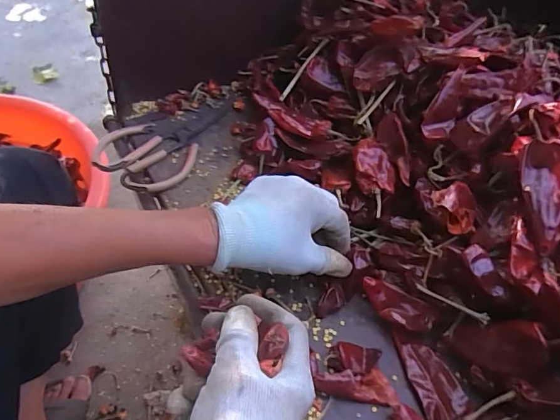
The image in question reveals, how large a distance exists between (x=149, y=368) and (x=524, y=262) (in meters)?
0.65

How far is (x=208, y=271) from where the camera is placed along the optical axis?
1.352ft

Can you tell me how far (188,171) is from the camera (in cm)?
50.0

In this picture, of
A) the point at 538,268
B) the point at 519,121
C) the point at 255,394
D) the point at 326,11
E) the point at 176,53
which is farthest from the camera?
the point at 176,53

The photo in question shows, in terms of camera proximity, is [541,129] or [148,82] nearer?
[541,129]

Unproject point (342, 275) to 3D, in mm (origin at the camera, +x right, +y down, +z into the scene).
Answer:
(56, 59, 397)

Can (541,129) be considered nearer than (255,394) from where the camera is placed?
No

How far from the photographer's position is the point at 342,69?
0.52m

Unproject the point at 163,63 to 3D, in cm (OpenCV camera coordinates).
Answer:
(-18.1, -22.7, 68.3)

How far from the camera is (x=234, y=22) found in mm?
621

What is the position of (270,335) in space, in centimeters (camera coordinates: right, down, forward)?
(-0.6, 8.0, 28.4)

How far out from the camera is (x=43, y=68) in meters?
1.33

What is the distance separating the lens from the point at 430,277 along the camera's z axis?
0.39 metres

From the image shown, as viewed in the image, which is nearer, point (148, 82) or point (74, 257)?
point (74, 257)

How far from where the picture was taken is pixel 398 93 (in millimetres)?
506

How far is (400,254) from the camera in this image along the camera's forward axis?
403mm

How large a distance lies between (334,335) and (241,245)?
0.12 m

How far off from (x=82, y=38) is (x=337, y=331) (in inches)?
58.16

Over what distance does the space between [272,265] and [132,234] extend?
0.356 feet

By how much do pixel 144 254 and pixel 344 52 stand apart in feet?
1.10

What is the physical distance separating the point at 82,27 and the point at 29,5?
0.681 feet

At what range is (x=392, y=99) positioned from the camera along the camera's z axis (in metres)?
0.51

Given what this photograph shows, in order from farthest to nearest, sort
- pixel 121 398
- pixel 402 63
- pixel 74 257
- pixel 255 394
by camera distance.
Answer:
pixel 121 398 > pixel 402 63 > pixel 74 257 > pixel 255 394
